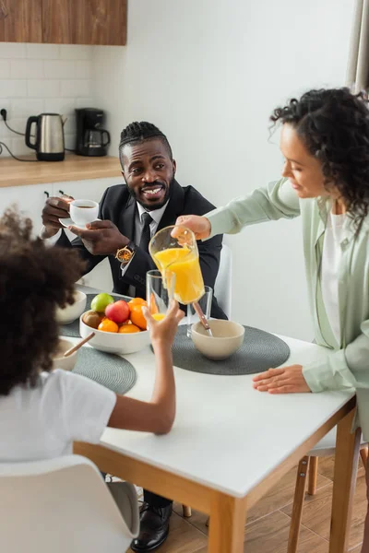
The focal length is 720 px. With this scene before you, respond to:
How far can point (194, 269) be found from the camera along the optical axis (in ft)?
5.73

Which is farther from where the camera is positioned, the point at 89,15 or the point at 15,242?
the point at 89,15

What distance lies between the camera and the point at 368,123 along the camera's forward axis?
1581mm

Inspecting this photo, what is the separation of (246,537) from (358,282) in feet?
3.35

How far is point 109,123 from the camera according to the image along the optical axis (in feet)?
13.2

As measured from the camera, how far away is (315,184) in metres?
1.63

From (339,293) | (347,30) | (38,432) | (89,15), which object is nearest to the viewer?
(38,432)

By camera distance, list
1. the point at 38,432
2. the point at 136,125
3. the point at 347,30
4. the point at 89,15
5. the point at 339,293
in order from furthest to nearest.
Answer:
the point at 89,15 > the point at 347,30 > the point at 136,125 > the point at 339,293 > the point at 38,432

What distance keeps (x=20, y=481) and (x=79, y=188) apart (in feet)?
8.24

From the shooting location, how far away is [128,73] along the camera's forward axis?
3.85m

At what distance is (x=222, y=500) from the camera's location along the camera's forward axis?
126cm

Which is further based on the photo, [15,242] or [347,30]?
[347,30]

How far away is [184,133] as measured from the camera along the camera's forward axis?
364 cm

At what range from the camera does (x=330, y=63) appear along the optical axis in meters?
3.04

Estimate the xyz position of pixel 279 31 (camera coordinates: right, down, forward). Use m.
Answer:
(0.42, -1.09, 3.19)

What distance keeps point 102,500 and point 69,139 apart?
3073 mm

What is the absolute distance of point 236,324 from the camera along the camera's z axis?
1.85 m

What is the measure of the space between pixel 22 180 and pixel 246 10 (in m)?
1.29

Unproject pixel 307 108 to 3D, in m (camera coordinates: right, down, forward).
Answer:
(0.28, -0.38, 1.61)

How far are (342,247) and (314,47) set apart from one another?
5.39 ft

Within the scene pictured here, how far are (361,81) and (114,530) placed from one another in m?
1.98

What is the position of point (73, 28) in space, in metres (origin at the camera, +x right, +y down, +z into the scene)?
(-0.57, -1.27, 3.65)

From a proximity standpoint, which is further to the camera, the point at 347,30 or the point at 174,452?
the point at 347,30
